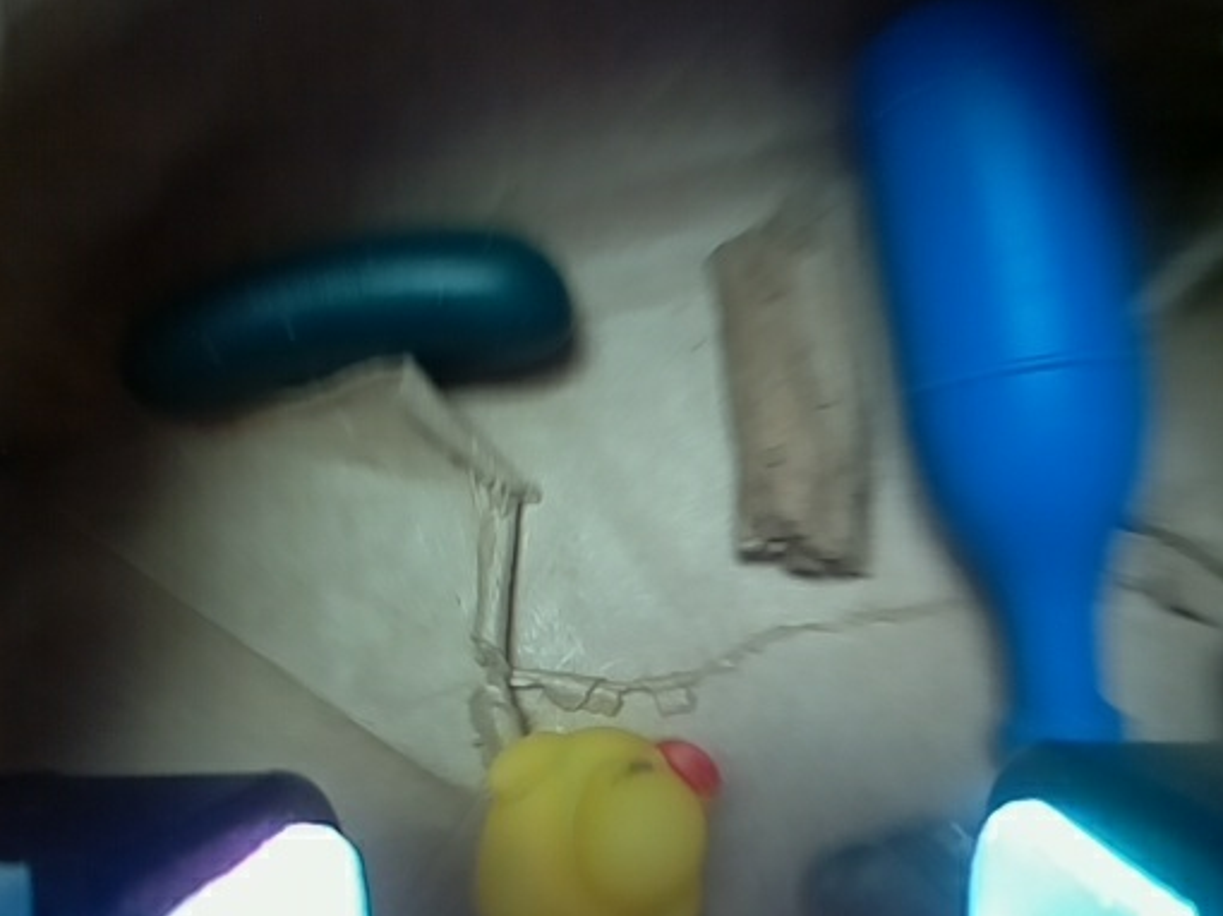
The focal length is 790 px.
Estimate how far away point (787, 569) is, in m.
0.128
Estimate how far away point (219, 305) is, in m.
0.120
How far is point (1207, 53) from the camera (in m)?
0.121
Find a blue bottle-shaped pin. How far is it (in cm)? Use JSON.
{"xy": [989, 154], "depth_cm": 10.7}
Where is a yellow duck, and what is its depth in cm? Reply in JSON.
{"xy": [593, 838], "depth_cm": 10.2}
